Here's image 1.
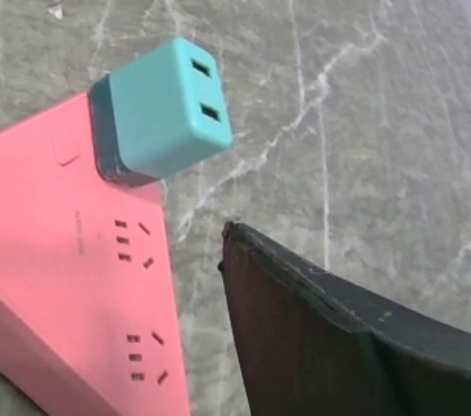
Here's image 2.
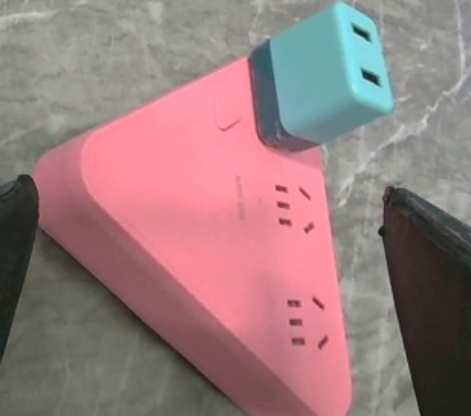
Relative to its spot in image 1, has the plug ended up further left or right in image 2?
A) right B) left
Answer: A
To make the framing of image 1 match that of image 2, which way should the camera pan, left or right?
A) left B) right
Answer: A
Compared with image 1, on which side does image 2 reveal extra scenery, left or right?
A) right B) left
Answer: B
